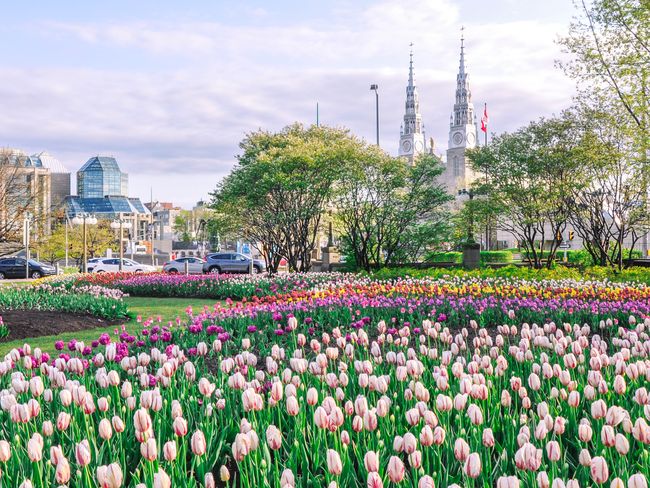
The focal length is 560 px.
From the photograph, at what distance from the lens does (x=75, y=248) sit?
49293mm

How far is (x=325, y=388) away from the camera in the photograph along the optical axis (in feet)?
13.2

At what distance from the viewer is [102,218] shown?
60955 millimetres

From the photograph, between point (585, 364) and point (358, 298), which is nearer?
point (585, 364)

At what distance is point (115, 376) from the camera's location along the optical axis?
3.69 meters

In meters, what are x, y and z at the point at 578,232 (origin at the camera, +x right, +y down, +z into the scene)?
(9.20, -0.43, 21.19)

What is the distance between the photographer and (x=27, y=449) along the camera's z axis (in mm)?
2968

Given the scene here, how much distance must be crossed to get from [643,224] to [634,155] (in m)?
2.94

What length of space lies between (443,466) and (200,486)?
1.22m

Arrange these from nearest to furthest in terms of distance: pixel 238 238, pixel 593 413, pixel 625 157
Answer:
pixel 593 413 → pixel 625 157 → pixel 238 238

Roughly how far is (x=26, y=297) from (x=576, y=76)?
658 inches

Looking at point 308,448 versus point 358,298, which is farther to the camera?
point 358,298

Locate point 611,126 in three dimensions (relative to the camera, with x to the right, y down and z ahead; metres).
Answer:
(8.95, -3.69, 18.26)

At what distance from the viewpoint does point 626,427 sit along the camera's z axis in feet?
9.29

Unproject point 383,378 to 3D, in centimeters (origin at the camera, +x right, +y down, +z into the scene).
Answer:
(36, 85, 361)

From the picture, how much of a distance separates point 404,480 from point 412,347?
3.89 meters

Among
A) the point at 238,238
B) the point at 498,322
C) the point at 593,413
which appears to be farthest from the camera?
the point at 238,238

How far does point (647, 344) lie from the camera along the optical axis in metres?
4.71

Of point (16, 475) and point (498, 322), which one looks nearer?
point (16, 475)

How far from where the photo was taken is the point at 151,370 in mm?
4750

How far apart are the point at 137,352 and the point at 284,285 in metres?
10.4

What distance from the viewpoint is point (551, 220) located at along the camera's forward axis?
68.9 feet

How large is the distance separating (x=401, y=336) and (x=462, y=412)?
1.95 metres
